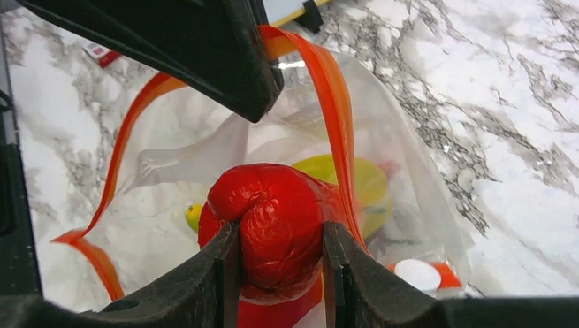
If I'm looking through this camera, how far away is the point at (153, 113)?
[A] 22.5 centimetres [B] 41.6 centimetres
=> B
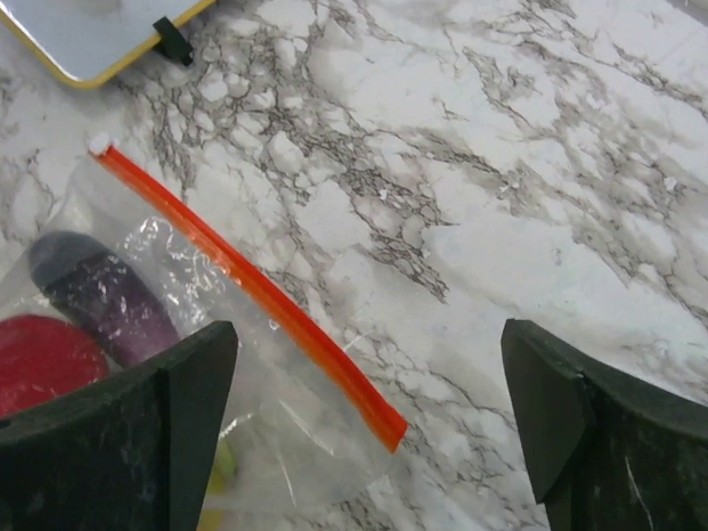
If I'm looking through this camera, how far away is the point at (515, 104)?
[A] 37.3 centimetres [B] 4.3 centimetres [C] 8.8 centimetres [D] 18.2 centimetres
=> A
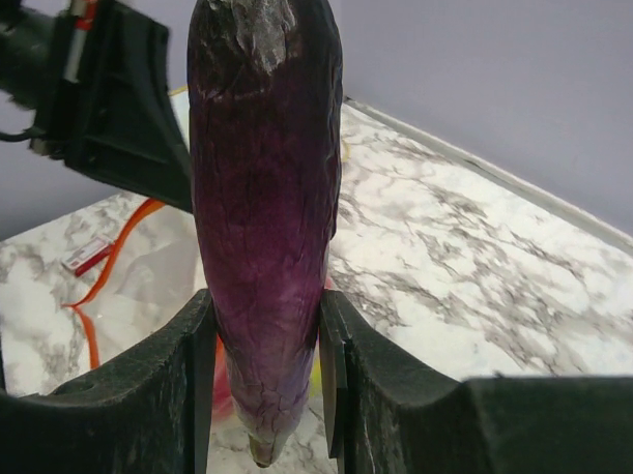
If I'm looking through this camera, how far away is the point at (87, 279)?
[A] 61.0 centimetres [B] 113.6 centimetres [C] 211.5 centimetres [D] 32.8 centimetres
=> A
